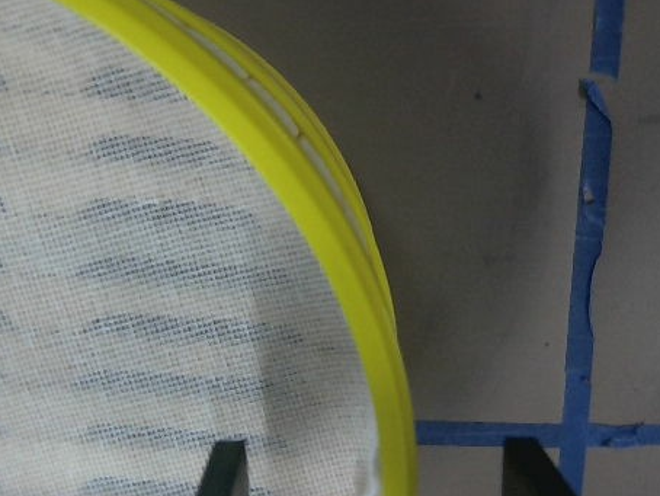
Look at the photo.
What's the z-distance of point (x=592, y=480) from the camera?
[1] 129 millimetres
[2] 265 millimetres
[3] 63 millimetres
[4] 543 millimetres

2

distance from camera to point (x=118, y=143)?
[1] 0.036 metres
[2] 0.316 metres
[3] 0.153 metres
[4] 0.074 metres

3

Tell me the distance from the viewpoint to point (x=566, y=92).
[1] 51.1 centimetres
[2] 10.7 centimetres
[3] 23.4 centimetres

3

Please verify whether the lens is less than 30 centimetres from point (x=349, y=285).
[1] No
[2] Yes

2

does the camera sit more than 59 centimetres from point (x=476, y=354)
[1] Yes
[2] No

2

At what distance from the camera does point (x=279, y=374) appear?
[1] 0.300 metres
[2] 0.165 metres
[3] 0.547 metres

2

